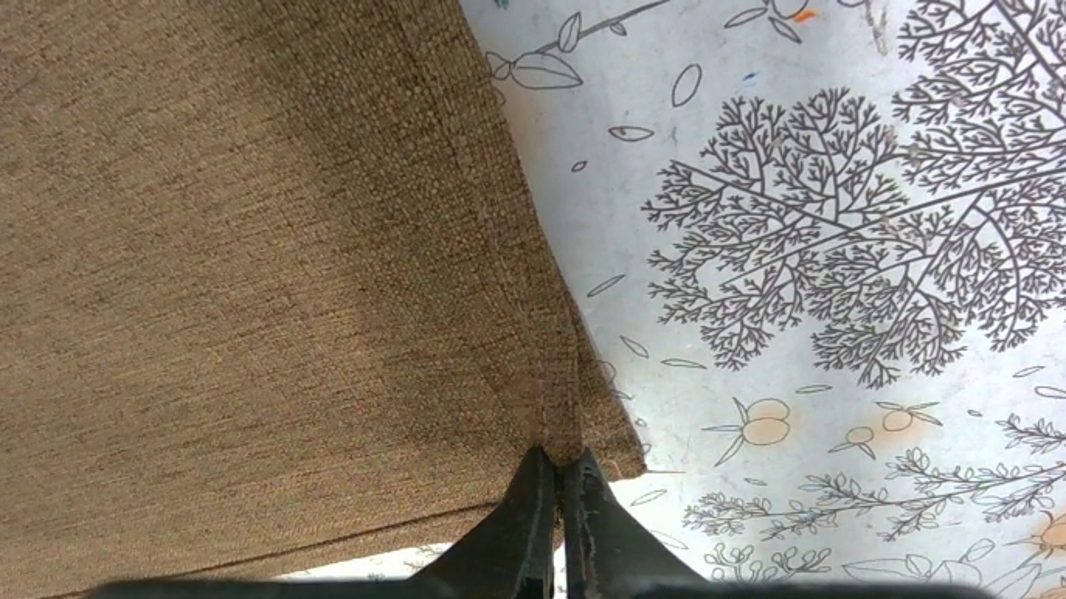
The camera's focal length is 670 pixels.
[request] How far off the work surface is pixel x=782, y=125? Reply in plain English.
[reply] Its height is 0.0 centimeters.
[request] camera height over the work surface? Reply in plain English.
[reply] The camera is at 12.2 centimeters.
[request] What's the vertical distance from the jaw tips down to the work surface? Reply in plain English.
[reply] I'd estimate 1.6 centimeters.
